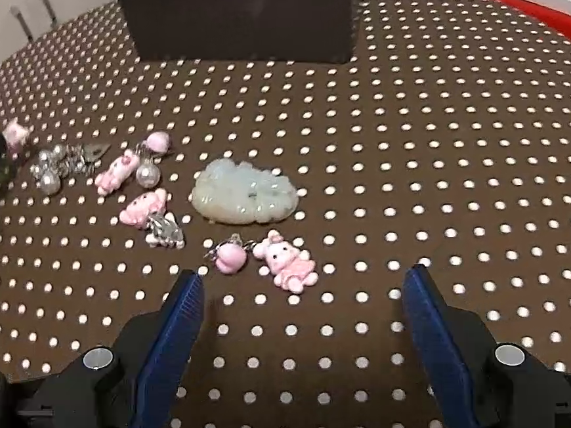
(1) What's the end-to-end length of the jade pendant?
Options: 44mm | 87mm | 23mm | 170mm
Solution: 44mm
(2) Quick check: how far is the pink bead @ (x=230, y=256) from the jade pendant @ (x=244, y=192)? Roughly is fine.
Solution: 29mm
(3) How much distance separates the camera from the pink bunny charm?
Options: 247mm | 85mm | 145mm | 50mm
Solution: 145mm
